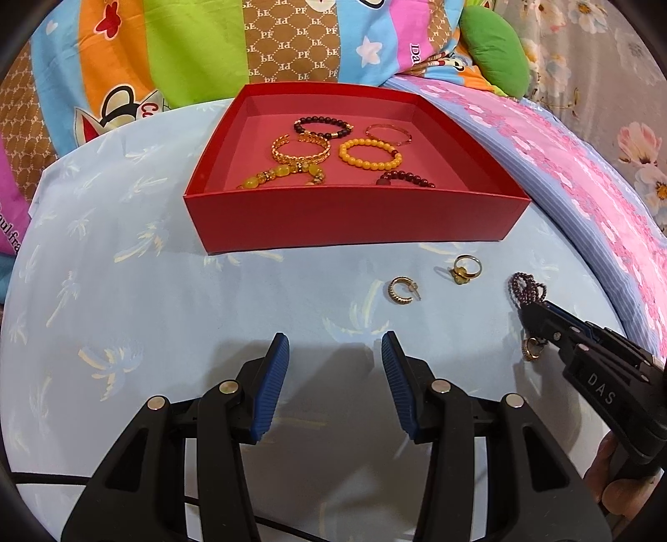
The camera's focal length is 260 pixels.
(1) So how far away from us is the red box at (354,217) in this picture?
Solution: Depth: 15 cm.
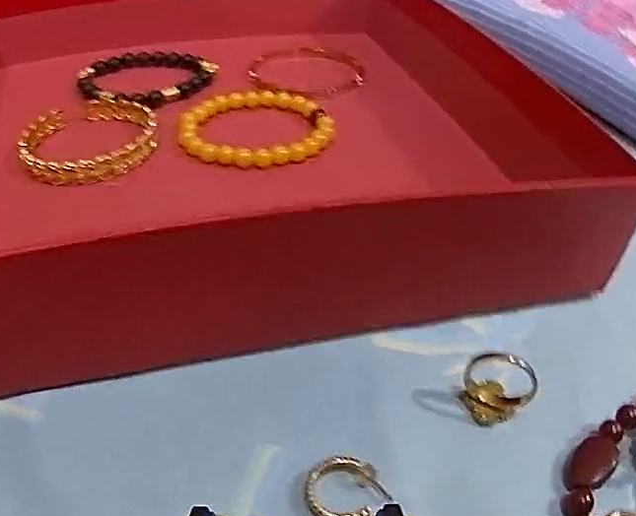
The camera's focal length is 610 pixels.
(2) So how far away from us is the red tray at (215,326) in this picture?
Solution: Depth: 15 cm.
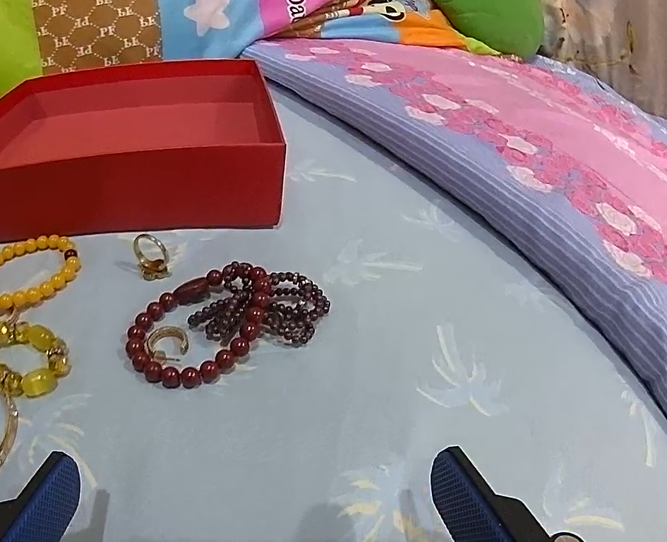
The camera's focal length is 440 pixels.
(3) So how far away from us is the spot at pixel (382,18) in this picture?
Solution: Depth: 62 cm.
